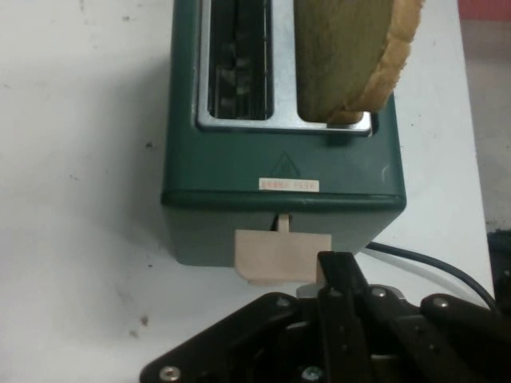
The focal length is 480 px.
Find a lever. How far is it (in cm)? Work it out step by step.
Location: (275, 255)
Opposite edges: (282, 215), (283, 282)
Apparent span = √((283 − 282)² + (282 − 215)²) = 67 px
Physical span ≈ 3.4 cm
Distance from the camera = focal length × physical span ÷ apparent span = 480 × 3.4 ÷ 67 = 24.4 cm
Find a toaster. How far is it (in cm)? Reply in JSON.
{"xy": [280, 160], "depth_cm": 24.6}
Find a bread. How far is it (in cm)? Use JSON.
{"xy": [351, 55], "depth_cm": 23.0}
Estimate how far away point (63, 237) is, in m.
0.368
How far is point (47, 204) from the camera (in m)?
0.376
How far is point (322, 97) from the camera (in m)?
0.254
